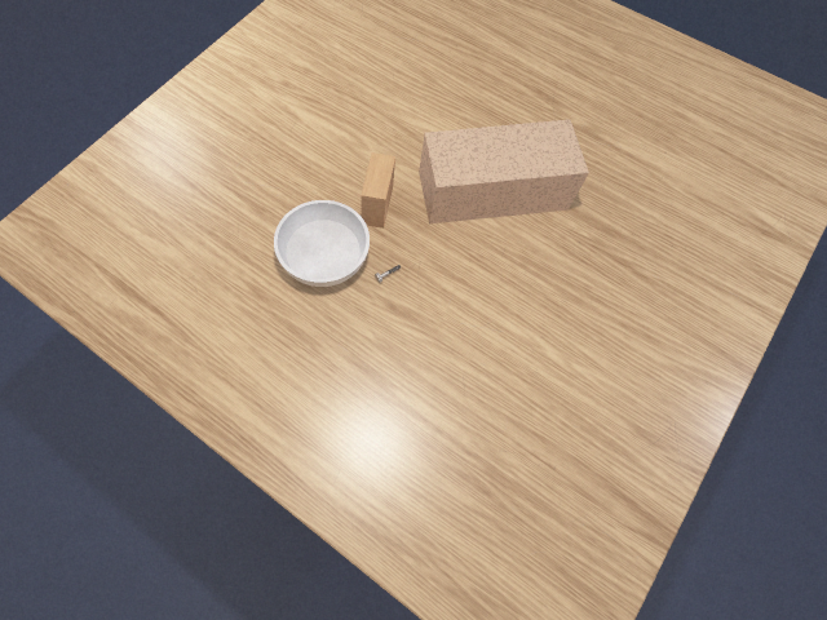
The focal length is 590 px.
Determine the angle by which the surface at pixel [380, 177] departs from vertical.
About 90°.
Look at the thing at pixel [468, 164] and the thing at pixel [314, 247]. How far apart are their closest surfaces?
About 0.098 metres.
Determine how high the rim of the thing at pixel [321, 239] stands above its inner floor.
About 0.031 metres.
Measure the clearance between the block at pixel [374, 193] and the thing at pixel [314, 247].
About 0.008 metres.
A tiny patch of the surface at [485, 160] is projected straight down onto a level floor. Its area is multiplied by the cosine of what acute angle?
About 0°.
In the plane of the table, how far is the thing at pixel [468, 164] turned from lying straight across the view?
About 9°.
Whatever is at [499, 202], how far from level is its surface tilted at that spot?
About 90°.
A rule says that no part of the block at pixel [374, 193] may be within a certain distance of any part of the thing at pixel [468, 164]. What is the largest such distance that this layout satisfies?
About 0.044 metres.
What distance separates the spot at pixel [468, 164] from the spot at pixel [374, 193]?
About 0.136 metres.
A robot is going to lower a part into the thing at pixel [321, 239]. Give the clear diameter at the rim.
About 0.124 metres.
